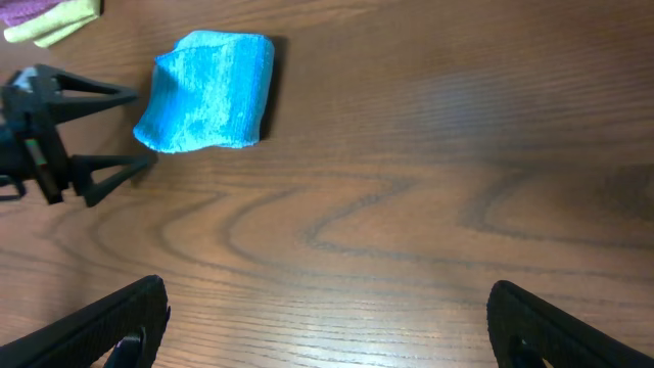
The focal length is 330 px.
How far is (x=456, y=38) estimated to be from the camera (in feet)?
0.950

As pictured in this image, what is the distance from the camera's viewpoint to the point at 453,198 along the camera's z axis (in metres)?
0.261

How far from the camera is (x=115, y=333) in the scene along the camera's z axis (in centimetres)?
7.3

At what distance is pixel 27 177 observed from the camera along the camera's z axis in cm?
29.9

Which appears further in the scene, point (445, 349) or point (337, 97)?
point (337, 97)

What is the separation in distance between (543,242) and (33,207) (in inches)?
25.02

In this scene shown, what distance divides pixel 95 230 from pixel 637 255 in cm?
53.4

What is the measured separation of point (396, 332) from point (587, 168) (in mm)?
182

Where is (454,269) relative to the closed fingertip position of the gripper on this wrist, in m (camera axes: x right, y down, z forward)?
(0.098, 0.030, 0.154)

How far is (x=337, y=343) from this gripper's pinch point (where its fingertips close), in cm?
20.1

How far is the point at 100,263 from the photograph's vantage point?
1.319 feet

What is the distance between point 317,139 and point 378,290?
5.86 inches

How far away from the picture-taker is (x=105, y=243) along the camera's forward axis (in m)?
0.406

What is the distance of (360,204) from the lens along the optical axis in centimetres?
29.0

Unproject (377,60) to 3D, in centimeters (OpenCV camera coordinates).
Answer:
(5.1, -11.6, 31.5)

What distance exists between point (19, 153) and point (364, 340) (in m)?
0.332

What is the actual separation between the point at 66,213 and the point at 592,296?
578mm

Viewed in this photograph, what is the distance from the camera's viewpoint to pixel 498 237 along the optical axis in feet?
0.796

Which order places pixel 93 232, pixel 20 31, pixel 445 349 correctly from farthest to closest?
pixel 20 31 → pixel 93 232 → pixel 445 349

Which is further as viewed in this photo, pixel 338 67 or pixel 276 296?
pixel 338 67

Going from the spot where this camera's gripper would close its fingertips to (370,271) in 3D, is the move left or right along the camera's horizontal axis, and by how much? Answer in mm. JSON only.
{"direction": "right", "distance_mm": 38}

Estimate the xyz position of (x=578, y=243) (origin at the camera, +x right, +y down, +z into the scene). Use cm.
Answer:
(17.3, 4.1, 22.3)

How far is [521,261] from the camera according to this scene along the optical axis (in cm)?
23.4

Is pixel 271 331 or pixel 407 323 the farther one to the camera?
pixel 271 331

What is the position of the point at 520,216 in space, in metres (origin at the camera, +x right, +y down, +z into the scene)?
(0.143, 0.024, 0.240)

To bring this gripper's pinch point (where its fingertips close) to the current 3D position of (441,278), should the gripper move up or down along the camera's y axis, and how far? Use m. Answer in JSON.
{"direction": "down", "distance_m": 0.038}

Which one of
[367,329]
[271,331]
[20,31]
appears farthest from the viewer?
[20,31]
